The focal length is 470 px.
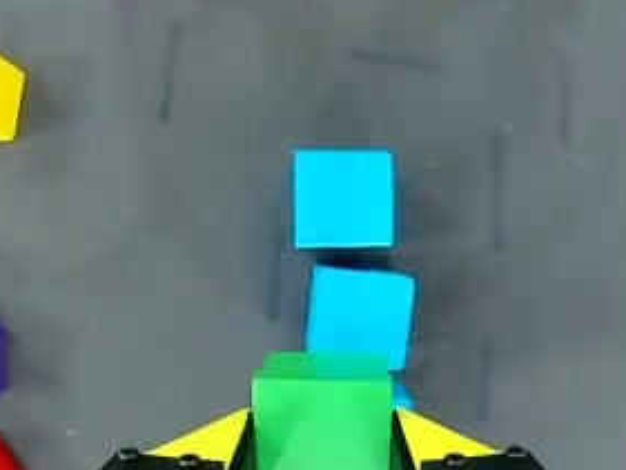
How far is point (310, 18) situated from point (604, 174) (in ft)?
0.45

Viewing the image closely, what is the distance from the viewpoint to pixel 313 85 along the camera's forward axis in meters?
0.17

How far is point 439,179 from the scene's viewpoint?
0.17m

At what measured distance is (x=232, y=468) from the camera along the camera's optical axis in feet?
0.25

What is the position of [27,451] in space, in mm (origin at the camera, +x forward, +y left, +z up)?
(166, 128, -95)

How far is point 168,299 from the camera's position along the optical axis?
168 mm

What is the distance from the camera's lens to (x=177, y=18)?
0.557ft

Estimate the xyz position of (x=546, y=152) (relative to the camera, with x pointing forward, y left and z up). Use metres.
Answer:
(0.171, -0.094, 0.034)

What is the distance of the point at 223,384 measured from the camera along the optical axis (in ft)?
0.55

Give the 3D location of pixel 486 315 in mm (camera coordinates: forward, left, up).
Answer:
(170, -66, -31)

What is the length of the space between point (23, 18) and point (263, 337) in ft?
0.58

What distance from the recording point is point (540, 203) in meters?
0.17

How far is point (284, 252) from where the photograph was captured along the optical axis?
16.9cm

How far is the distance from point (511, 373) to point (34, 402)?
0.20 metres

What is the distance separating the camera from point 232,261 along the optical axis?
0.17 meters

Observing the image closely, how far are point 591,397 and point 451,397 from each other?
6.8 centimetres

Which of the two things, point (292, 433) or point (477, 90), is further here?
point (477, 90)

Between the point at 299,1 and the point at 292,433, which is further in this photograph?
the point at 299,1

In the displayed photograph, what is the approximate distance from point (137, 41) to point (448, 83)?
0.12 metres

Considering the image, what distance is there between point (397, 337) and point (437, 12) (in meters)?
0.13
